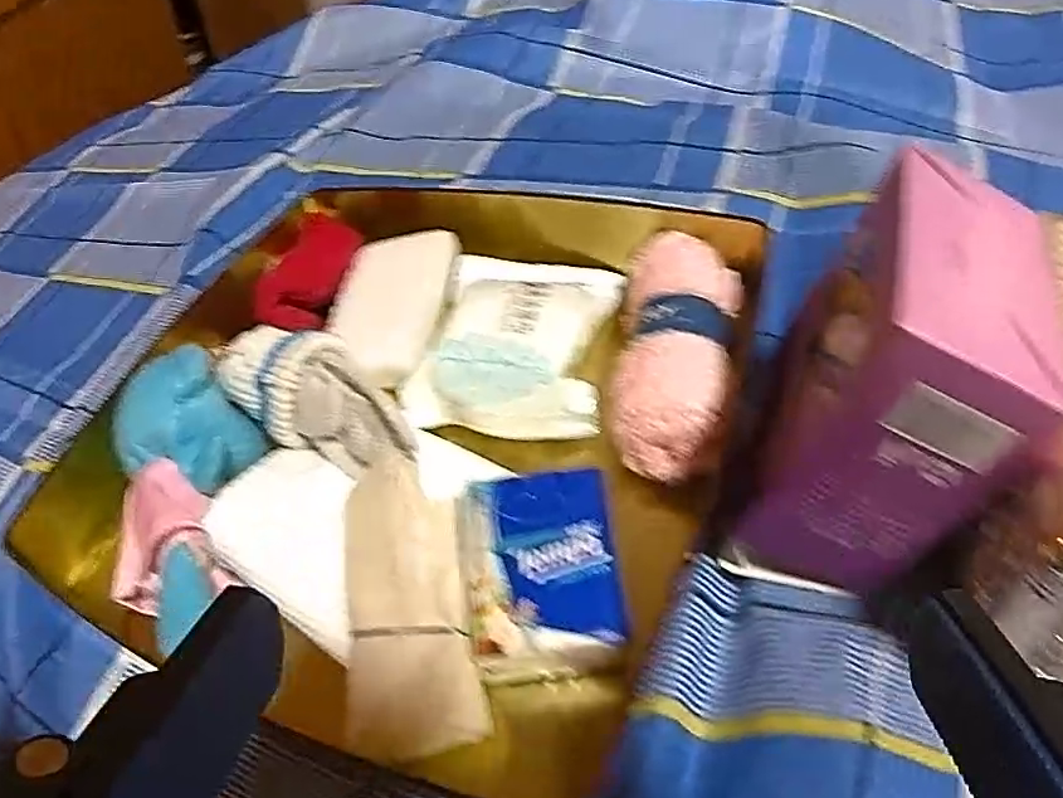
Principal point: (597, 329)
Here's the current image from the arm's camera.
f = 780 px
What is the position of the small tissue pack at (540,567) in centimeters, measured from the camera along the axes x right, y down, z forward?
(-1.8, 6.8, 25.3)
